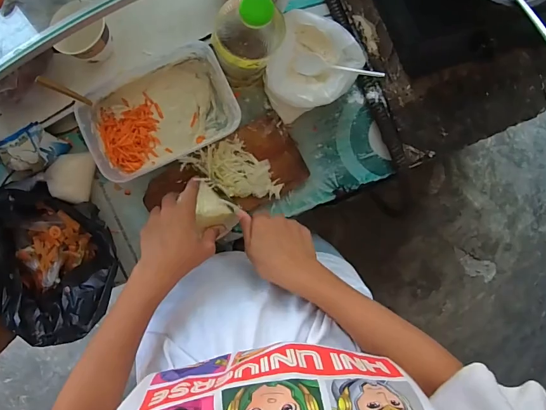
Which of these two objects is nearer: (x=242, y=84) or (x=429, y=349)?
(x=429, y=349)

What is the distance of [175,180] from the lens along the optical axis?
1.843 ft

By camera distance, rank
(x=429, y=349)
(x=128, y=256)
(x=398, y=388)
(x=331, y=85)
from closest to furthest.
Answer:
(x=398, y=388) < (x=429, y=349) < (x=331, y=85) < (x=128, y=256)

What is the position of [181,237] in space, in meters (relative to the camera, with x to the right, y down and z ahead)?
(-0.105, 0.037, 0.442)

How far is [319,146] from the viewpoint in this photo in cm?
58.4

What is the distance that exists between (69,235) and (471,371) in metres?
0.545

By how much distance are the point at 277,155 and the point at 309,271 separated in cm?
19.4

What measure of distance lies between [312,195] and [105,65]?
357 mm

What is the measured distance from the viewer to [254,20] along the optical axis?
1.070ft

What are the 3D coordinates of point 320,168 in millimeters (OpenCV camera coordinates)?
(72, -56, 587)

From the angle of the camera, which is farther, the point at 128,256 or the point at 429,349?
the point at 128,256

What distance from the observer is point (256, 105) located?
1.835 feet

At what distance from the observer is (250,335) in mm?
396

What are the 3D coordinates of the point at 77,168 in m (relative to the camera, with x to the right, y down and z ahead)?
(-0.273, -0.055, 0.499)

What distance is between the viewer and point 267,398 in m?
0.239

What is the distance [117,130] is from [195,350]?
12.50 inches

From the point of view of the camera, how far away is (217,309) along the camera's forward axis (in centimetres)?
42.2

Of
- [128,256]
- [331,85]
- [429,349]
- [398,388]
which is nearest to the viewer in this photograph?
[398,388]

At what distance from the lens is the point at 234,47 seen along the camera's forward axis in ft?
1.202

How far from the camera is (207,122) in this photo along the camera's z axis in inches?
21.74

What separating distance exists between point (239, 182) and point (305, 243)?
0.141 m

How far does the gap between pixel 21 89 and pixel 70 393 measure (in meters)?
0.398
